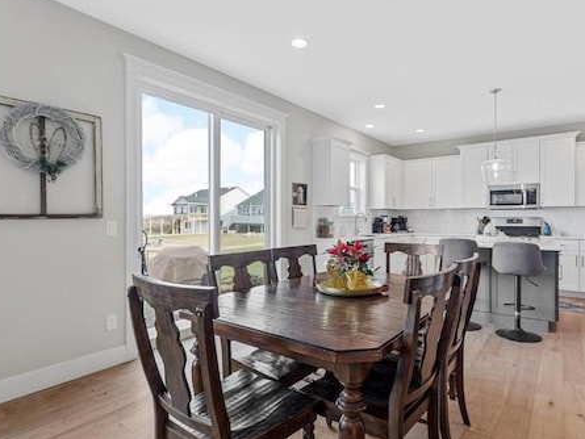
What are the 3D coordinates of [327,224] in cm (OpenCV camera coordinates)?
(53, 6, 518)

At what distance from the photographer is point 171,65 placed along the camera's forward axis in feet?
11.1

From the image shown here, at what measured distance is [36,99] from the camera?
8.59 ft

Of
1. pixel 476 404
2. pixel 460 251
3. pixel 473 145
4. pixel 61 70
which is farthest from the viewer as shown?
pixel 473 145

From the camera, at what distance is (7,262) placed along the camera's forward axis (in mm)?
2497

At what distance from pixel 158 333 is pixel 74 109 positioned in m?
2.21

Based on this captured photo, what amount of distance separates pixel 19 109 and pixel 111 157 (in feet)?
2.07

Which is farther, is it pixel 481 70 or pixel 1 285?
pixel 481 70

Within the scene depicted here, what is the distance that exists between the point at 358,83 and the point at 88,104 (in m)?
2.61

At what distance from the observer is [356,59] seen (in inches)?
134

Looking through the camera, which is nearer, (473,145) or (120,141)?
(120,141)

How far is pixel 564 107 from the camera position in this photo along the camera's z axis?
15.0 ft

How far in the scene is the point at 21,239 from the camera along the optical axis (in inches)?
101

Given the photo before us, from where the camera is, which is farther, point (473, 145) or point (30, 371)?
point (473, 145)

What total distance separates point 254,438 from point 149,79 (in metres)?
3.00

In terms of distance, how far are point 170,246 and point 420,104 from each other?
3.54 meters

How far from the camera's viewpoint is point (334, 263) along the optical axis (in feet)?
6.75

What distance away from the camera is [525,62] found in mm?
3300

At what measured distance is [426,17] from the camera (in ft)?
8.65

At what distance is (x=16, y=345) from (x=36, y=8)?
88.3 inches

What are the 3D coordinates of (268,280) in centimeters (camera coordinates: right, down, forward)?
(-15, 41, 246)

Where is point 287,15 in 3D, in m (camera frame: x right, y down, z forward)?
(-0.03, -1.51, 2.70)

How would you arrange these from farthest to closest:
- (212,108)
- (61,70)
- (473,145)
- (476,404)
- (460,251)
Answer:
(473,145) > (212,108) > (460,251) > (61,70) > (476,404)
